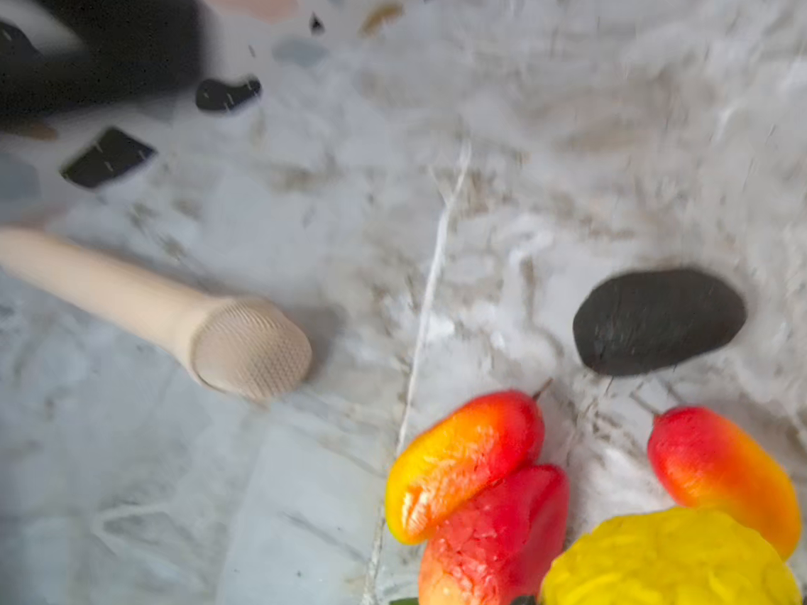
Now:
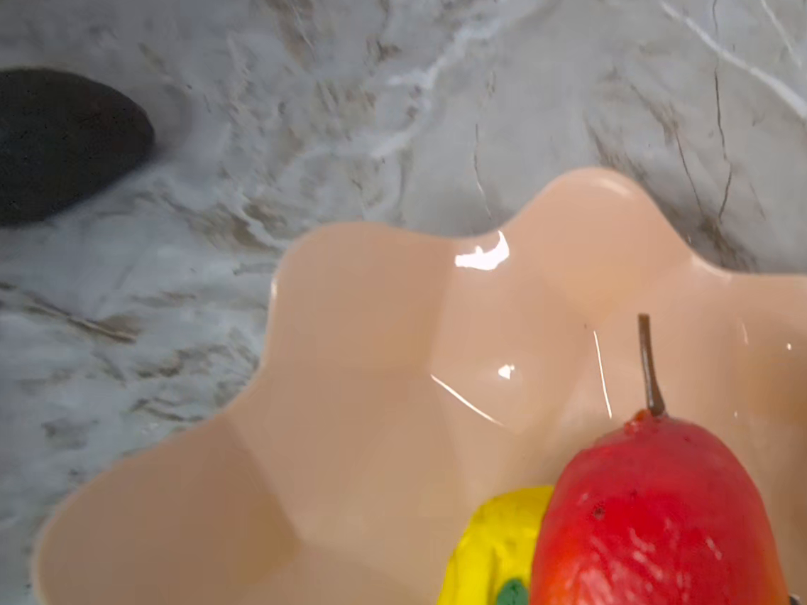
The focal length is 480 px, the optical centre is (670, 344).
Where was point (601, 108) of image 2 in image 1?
out of view
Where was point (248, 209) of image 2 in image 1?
[800, 415]
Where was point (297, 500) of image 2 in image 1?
out of view
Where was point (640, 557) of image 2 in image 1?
moved
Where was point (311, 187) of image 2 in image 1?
out of view
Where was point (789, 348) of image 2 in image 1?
out of view
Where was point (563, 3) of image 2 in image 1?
out of view
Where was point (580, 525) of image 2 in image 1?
moved
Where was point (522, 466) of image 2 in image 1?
out of view
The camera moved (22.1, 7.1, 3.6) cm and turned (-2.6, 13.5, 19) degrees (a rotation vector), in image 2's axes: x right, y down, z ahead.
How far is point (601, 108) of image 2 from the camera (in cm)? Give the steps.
Match in image 1: out of view, so can't triangulate
Depth: about 26.5 cm
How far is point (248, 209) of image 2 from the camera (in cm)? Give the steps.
Match in image 1: (800, 415)
Lens distortion: small, but non-square pixels can throw off triangulation
Depth: about 23.4 cm
